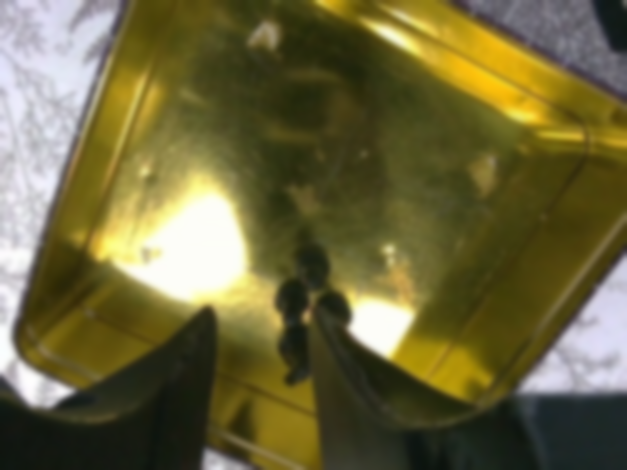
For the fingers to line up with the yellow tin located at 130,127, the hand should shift six centimetres left.
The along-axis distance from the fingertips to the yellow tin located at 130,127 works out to eight centimetres.
